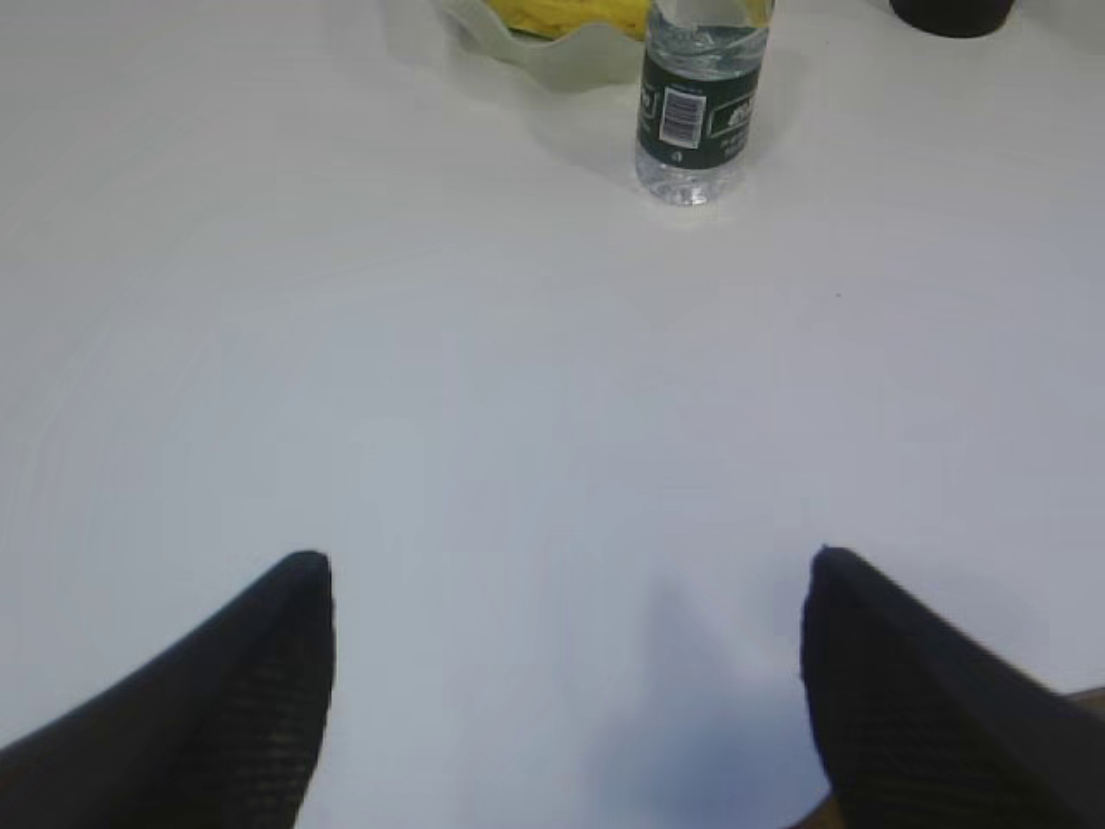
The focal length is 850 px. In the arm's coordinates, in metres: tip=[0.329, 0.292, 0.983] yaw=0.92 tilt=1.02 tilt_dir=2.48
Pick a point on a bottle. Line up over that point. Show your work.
Bottle: pixel (700, 114)
Where the gripper would land: below the image
Offset right in the image ≈ 0.070 m
Offset up in the image ≈ 0.321 m
Image right, in the arm's axes = (cos(yaw), sin(yaw)) = (cos(0.92), sin(0.92)) = (0.606, 0.796)
Image up, in the arm's axes = (-sin(yaw), cos(yaw)) = (-0.796, 0.606)
Move = offset right × image right + offset up × image up = 0.070 × (0.606, 0.796) + 0.321 × (-0.796, 0.606) = (-0.213, 0.250) m
Target = tip + move = (0.329, 0.292) + (-0.213, 0.250) = (0.116, 0.542) m
Distance to move = √((-0.213)² + 0.250²) = 0.328 m
Lined up before the move (within 0.02 m)? 0.328 ≥ 0.02, so no
